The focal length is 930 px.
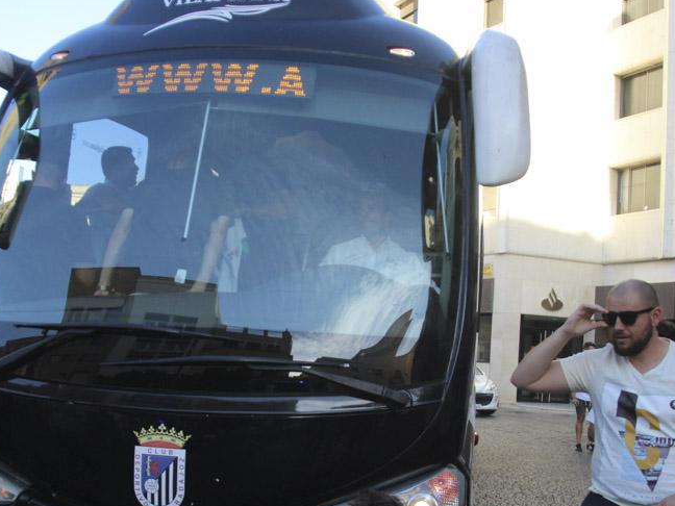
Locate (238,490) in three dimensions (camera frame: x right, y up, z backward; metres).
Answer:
(-0.38, -0.91, -3.52)

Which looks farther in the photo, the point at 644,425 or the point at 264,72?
the point at 264,72

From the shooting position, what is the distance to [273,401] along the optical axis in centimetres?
353

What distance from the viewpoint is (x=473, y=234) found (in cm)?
414

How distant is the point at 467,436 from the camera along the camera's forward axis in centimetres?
402

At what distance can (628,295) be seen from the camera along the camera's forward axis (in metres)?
3.59

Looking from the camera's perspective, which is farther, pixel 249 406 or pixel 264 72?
pixel 264 72

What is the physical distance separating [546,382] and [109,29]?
267 cm

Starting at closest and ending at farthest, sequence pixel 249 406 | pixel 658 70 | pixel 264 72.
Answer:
pixel 249 406 → pixel 264 72 → pixel 658 70

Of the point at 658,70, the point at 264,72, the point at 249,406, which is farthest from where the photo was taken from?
the point at 658,70

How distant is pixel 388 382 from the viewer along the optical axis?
362cm

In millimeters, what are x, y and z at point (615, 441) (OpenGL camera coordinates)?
(1057, -723, -3607)

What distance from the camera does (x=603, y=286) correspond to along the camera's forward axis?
2884 cm

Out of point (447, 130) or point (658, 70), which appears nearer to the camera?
point (447, 130)

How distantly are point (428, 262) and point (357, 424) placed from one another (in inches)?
30.7

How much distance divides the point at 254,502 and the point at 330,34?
2.18 metres

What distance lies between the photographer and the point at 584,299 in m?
29.6

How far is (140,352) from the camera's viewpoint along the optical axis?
362 centimetres

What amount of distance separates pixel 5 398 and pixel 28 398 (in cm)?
12

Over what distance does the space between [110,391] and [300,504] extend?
858mm

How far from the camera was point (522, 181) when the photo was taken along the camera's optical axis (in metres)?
27.7

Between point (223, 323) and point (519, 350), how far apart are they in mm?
25141

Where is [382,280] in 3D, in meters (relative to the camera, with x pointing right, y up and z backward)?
(0.18, -0.11, -3.82)
